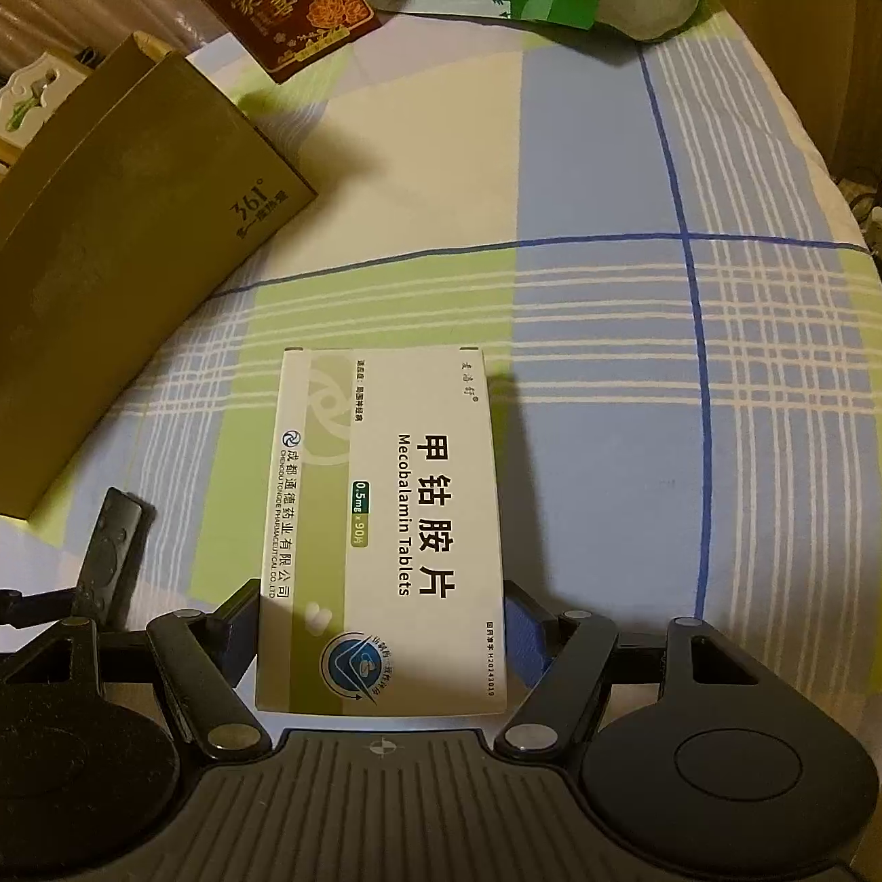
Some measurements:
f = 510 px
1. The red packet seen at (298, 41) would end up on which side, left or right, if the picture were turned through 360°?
left
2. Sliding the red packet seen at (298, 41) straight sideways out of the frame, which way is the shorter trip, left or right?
left
